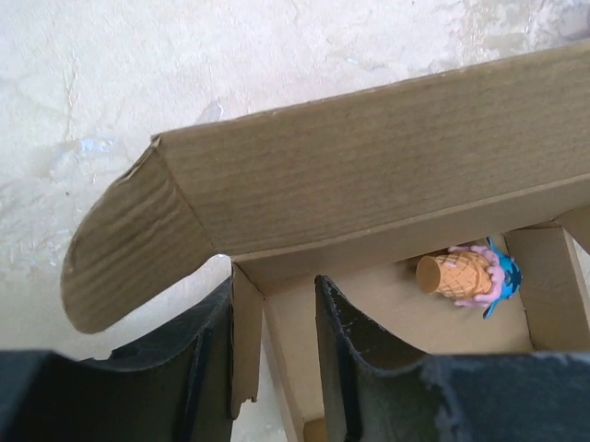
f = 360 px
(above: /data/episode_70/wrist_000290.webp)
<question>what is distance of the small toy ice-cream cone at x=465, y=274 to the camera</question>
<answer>~0.214 m</answer>
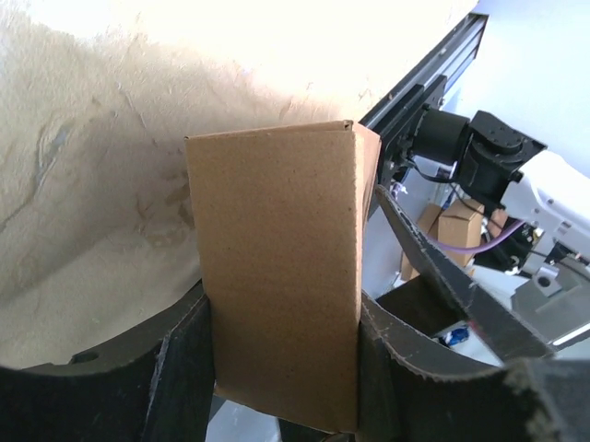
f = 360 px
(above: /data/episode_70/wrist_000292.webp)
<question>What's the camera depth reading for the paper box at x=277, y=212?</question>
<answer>~0.100 m</answer>
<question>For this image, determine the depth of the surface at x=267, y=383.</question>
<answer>~0.113 m</answer>
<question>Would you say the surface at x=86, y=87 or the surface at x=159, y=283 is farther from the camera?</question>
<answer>the surface at x=159, y=283</answer>
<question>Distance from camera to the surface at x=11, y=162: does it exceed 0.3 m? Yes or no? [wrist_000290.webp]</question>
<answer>no</answer>
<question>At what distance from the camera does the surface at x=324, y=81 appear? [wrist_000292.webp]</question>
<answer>~0.256 m</answer>
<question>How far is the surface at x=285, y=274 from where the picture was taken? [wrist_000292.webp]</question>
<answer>~0.103 m</answer>
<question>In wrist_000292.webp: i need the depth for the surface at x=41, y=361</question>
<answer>~0.152 m</answer>
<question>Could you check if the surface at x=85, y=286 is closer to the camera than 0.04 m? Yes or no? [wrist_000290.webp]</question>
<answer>no</answer>
